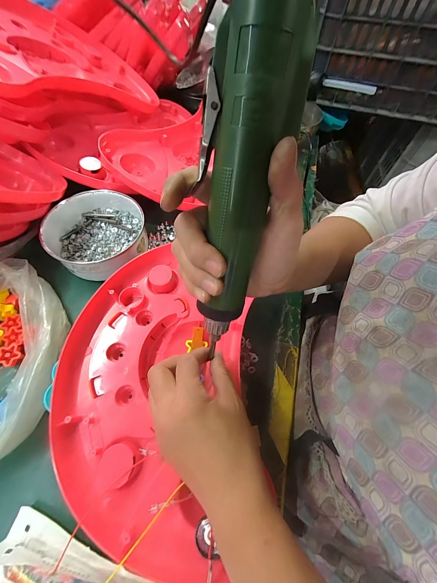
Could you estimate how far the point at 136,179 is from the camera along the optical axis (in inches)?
13.86

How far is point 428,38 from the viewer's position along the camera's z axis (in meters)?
0.392

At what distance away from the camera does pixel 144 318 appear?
0.996 feet

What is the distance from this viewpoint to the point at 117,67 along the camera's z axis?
0.448 metres

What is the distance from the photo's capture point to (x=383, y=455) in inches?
5.86

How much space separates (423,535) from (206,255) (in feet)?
0.672

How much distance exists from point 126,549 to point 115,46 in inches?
28.60

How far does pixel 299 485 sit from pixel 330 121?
682 mm

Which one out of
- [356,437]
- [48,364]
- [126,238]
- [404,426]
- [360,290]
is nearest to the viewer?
[404,426]

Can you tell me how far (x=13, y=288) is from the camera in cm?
30.9

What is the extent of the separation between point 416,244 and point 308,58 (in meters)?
0.142

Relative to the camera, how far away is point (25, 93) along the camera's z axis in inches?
10.93

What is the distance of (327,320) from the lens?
30.1 cm

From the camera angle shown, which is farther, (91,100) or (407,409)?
(91,100)

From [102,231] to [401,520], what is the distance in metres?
0.457

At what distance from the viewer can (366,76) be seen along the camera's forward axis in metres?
0.460

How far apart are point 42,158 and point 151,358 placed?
33.6 centimetres

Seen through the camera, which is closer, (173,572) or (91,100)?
(173,572)

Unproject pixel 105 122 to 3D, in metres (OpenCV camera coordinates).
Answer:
(-0.208, -0.313, 0.420)

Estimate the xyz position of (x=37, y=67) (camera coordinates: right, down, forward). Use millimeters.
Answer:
(-271, -335, 341)

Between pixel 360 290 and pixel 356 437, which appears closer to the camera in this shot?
pixel 356 437

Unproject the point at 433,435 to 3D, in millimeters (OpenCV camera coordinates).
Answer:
(124, 83, 131)

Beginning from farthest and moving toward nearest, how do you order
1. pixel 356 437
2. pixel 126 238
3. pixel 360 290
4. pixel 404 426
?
pixel 126 238 → pixel 360 290 → pixel 356 437 → pixel 404 426
